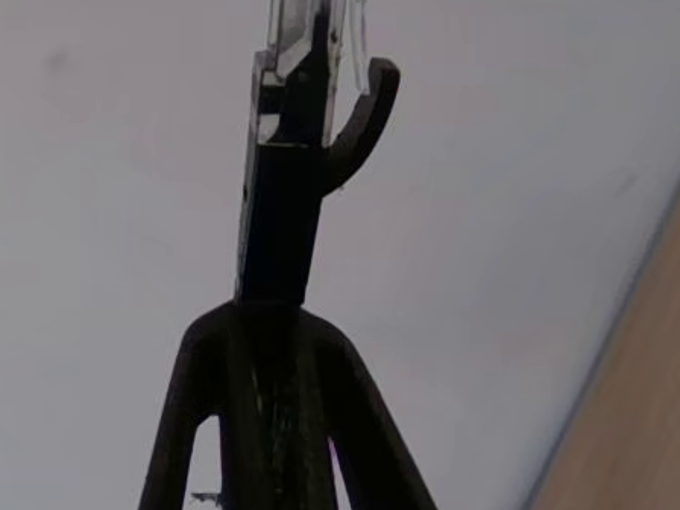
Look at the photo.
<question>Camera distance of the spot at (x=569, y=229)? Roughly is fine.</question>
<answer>540 millimetres</answer>
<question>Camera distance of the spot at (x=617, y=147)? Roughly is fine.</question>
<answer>550 millimetres</answer>
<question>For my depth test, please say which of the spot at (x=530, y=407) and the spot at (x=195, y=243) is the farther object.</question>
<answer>The spot at (x=530, y=407)</answer>
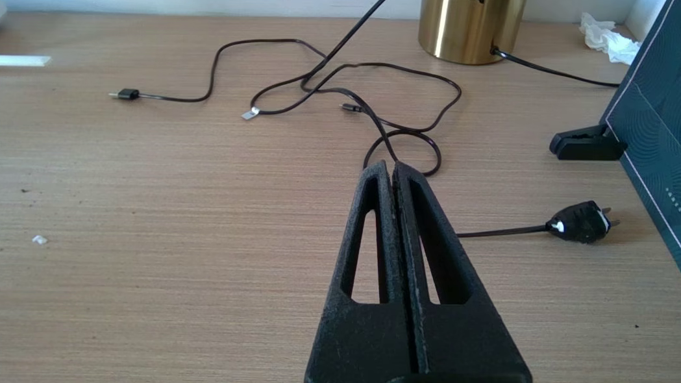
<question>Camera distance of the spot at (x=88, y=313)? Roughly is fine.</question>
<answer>291 millimetres</answer>
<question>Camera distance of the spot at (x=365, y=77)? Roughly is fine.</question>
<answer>479 millimetres</answer>
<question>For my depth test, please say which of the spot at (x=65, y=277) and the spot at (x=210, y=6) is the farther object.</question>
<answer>The spot at (x=210, y=6)</answer>
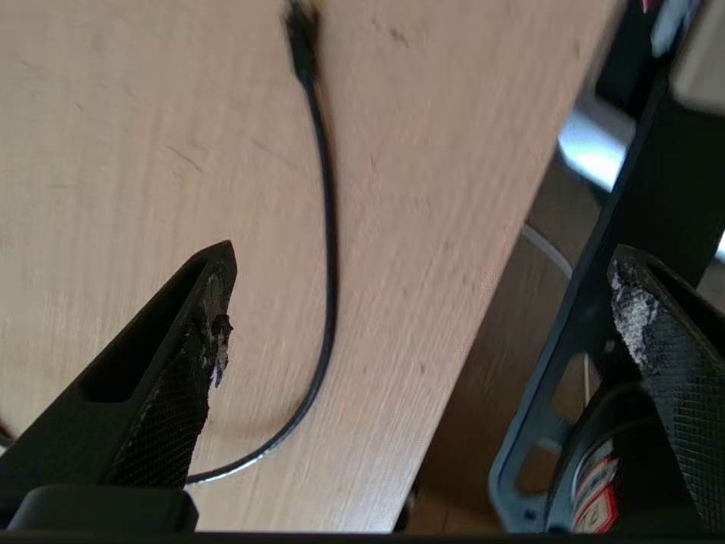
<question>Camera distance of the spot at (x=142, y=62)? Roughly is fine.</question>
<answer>253 millimetres</answer>
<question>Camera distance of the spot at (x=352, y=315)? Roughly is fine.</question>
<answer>255 millimetres</answer>
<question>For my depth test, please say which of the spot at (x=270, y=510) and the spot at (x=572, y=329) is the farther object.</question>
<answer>The spot at (x=270, y=510)</answer>
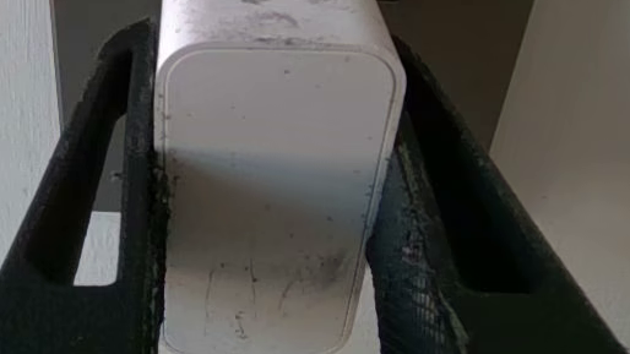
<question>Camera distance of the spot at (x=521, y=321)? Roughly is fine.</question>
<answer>80 millimetres</answer>
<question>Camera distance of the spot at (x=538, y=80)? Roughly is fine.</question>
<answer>178 millimetres</answer>
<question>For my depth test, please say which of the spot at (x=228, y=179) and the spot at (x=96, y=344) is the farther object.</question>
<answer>The spot at (x=228, y=179)</answer>
